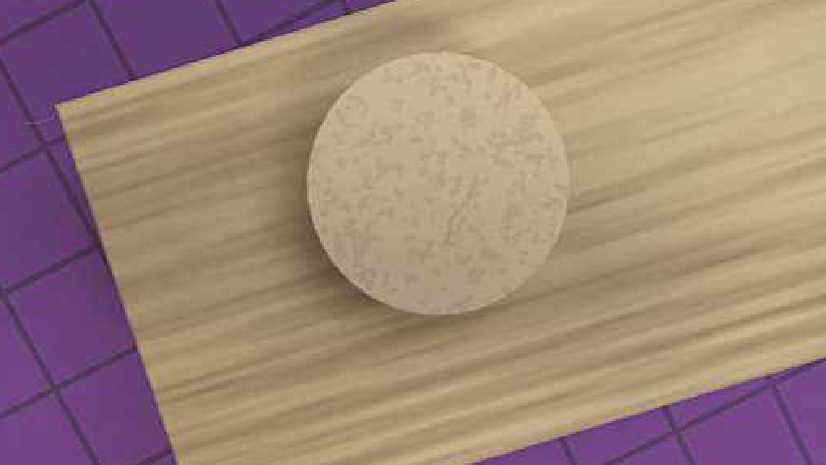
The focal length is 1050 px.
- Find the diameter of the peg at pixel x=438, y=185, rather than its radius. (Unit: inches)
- 1.3 in
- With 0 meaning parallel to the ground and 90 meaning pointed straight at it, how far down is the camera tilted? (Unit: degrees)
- 85 deg
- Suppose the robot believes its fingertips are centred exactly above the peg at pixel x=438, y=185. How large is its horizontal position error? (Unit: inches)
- 1.2 in
